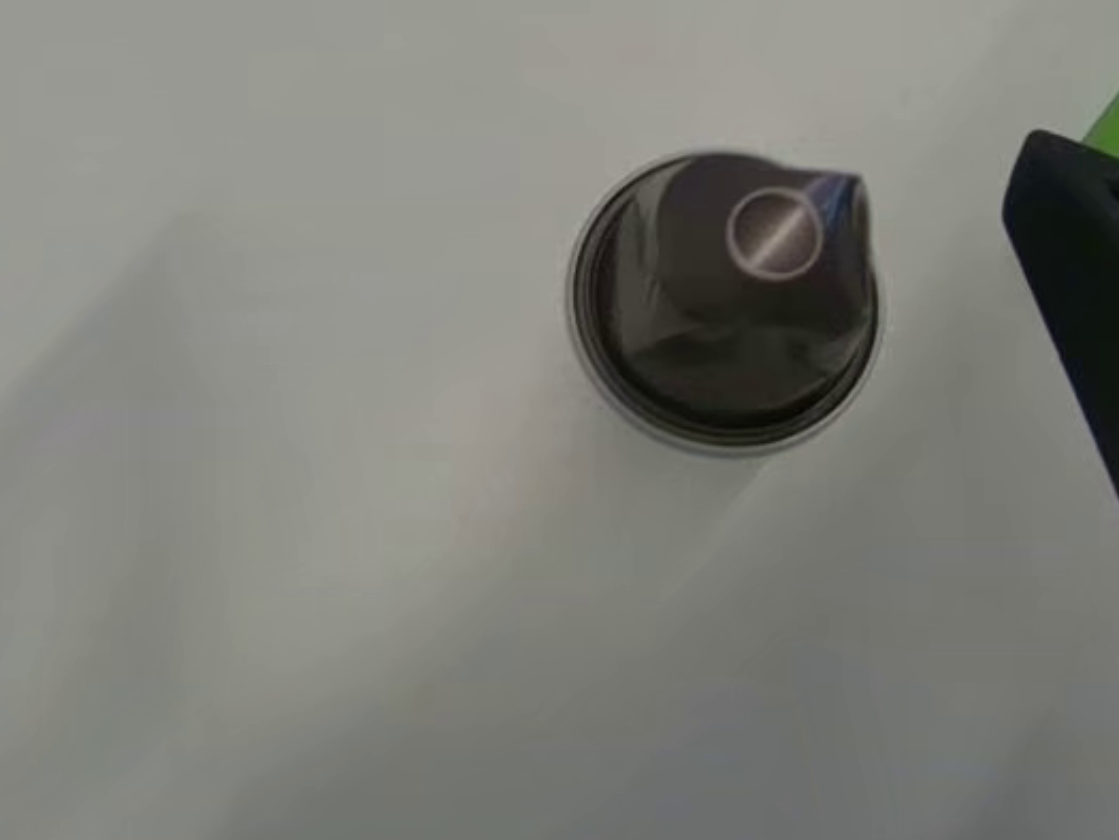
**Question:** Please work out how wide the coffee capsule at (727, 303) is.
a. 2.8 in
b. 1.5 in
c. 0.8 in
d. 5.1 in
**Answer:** b.

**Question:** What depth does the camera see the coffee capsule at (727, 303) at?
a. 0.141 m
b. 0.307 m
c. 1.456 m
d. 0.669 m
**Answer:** a.

